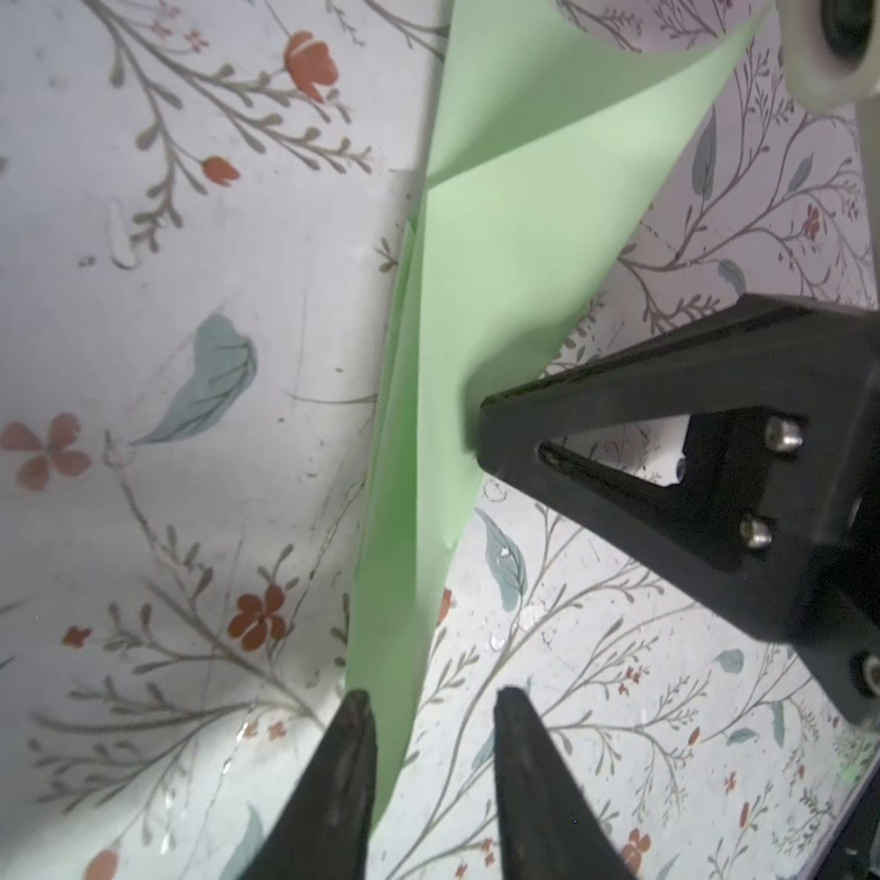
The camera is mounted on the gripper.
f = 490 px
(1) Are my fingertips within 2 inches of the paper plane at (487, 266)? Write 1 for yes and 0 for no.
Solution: 0
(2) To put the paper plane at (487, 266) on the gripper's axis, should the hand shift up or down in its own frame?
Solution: up
